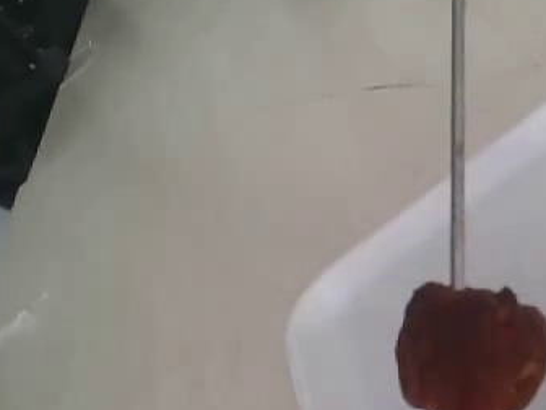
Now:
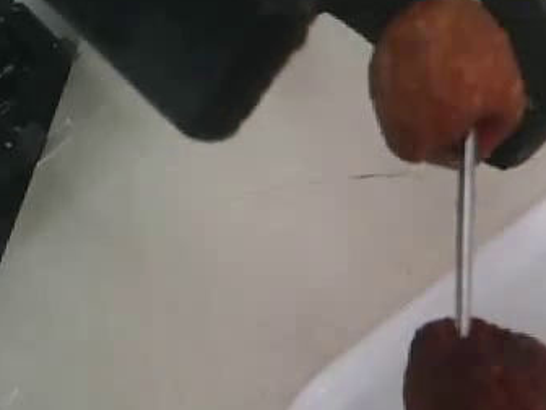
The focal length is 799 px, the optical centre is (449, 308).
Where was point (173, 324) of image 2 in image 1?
[192, 230]
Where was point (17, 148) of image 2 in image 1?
[40, 70]
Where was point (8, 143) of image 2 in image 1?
[32, 65]
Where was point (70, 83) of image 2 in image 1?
[91, 7]
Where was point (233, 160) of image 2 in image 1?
[250, 76]
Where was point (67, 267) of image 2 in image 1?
[91, 181]
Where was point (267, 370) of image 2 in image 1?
[281, 267]
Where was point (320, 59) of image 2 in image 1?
out of view
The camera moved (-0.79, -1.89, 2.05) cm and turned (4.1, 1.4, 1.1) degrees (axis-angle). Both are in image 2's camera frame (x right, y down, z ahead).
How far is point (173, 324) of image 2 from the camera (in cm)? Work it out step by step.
Same point in image 1: (192, 230)
Lens distortion: small
Without the rotation = (192, 230) rotated by (-4.1, -1.4, -1.1) degrees = (170, 292)
Shift in y = 292 − 324 = -32 px
Pixels from centre = 292 − 308 = -16 px
Depth = (focal length × move down − pixels from centre × move ahead) / shift = (799 × (-1.89) − (-16) × 2.05) / (-32) = (-1510.11 − (-32.8)) / (-32) = -1477.31 / (-32) = 46.2 cm
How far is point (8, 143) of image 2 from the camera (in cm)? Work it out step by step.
Same point in image 1: (32, 65)
Lens distortion: too large to triangulate
Depth ≈ 106.3 cm
